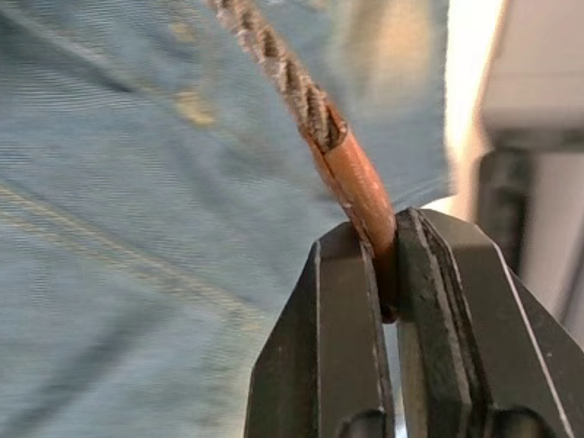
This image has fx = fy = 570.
Question: Is the spot at pixel <78, 240> or is the spot at pixel <210, 349> the farther one from the camera?
Answer: the spot at pixel <210, 349>

Question: I'm wondering how far the spot at pixel <78, 240> is from the spot at pixel <222, 377>. In cm, please. Roughly is fine.
Answer: about 10 centimeters

Question: What's the depth to the spot at pixel <98, 405>? In cm, please. Roughly is fine.
Answer: about 21 centimeters

Question: The spot at pixel <354, 339> and the spot at pixel <89, 330>: which of them is farther from the lens?
Answer: the spot at pixel <89, 330>

